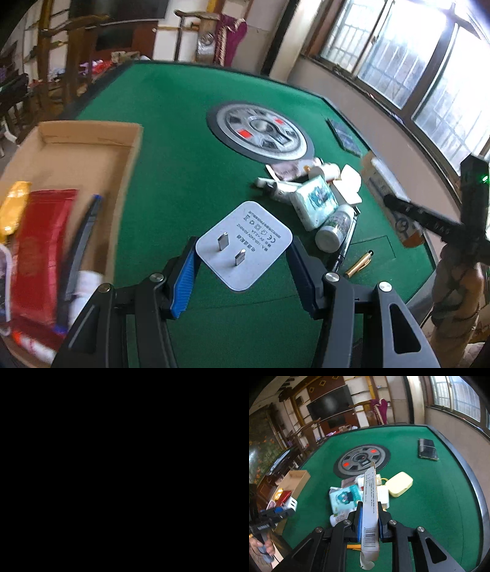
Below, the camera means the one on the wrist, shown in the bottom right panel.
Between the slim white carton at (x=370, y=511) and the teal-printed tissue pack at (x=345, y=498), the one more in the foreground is the slim white carton.
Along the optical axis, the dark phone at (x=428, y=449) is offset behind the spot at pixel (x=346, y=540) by 9.4 inches.
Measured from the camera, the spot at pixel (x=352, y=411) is 70.1 inches away.
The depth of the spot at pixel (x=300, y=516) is 9.0 inches.
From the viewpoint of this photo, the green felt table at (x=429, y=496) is 7.3 inches away.
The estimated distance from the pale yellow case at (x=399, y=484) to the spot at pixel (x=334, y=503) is 6.4 inches.
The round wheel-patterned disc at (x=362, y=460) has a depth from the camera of 13.6 inches.
